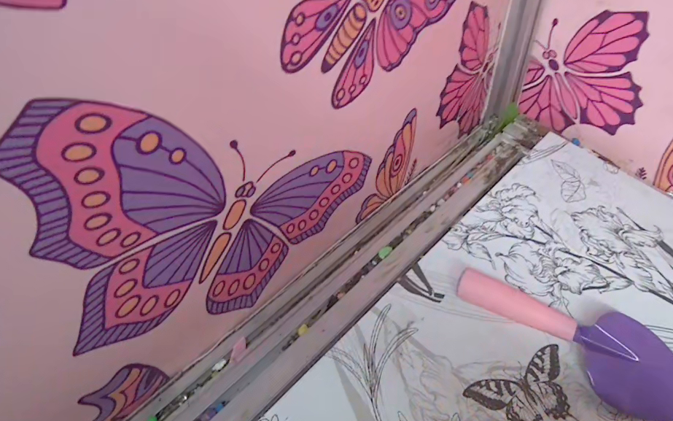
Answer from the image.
Compute the norm of the vector from the spot at x=655, y=195 to the spot at x=448, y=399. (in inches)
roughly 13.6 in

camera to the spot at x=448, y=399 longer than camera to the spot at x=588, y=84? Answer yes or no.
no

The spot at x=536, y=412 is how far from the camera? (in inches)
roughly 13.6 in

The spot at x=655, y=195 or the spot at x=660, y=334: which one is nearer the camera?
the spot at x=660, y=334

Quick one: depth of the spot at x=653, y=305? (in inches)
roughly 15.8 in

Need depth of the spot at x=370, y=365 from the camera. (in inches)
roughly 15.0 in

